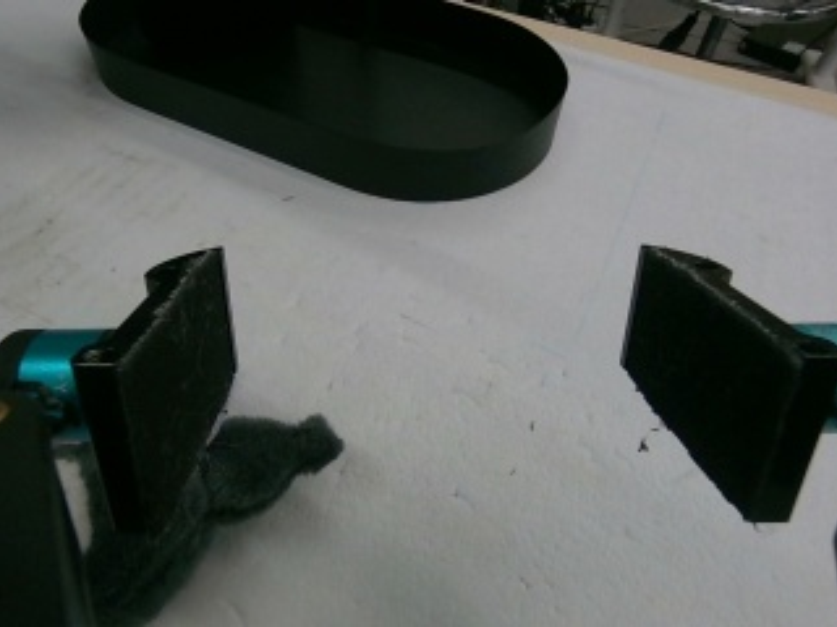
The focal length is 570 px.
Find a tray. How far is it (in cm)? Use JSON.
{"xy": [398, 97], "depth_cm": 33.5}
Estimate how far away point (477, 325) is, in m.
0.227
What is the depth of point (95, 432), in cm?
7.3
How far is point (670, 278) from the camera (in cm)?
9.8
